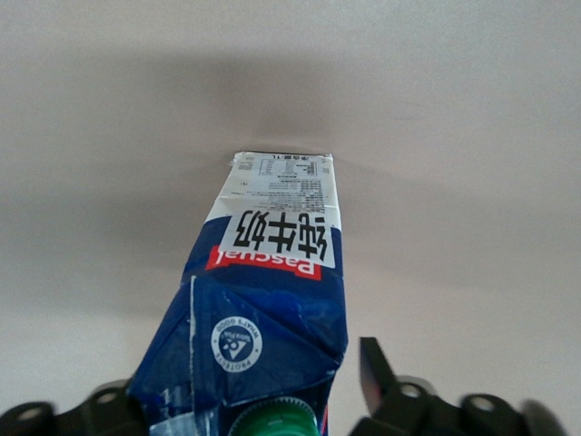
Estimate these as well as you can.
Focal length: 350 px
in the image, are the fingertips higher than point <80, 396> yes
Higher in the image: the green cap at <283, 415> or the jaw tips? the jaw tips
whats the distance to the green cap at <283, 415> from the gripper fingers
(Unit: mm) ~60 millimeters
